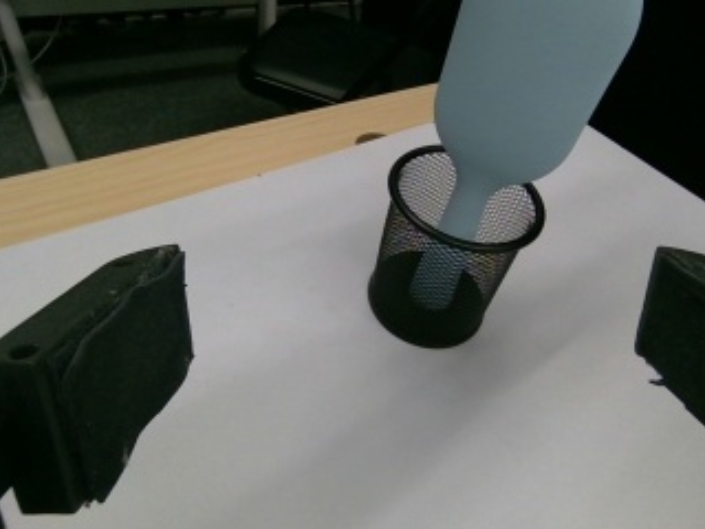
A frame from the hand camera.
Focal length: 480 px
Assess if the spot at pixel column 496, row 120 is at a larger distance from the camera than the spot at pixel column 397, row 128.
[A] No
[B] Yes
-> [A] No
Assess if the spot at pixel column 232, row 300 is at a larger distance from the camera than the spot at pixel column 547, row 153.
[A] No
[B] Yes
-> [B] Yes
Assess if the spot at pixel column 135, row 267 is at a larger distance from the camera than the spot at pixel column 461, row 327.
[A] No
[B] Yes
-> [A] No
